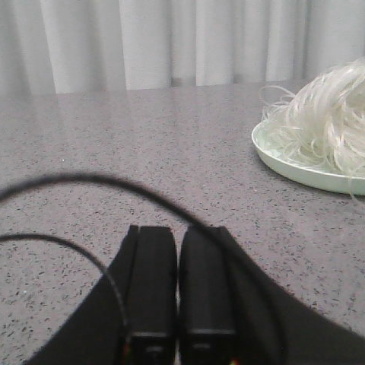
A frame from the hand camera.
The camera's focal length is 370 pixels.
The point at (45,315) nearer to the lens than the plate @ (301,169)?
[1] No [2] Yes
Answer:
[2] Yes
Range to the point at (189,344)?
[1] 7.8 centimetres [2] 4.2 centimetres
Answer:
[1] 7.8 centimetres
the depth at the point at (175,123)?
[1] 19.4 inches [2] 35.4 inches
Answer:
[1] 19.4 inches
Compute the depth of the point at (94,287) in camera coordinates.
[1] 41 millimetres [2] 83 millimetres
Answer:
[2] 83 millimetres
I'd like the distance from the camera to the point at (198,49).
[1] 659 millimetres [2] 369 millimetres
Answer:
[1] 659 millimetres
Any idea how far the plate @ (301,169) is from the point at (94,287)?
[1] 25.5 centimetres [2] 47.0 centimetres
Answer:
[1] 25.5 centimetres
